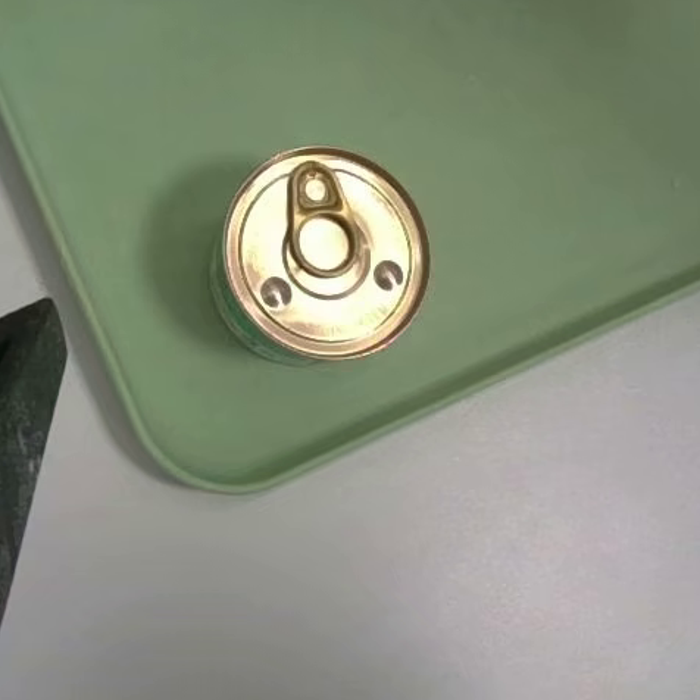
Q1. Depth of the gold-lidded green food can @ <324, 262> from the viewer? In mm, please.
A1. 290 mm

Q2. Test: the gold-lidded green food can @ <324, 262> width greater than 30 mm? Write 1 for yes and 0 for no.
A2. 1

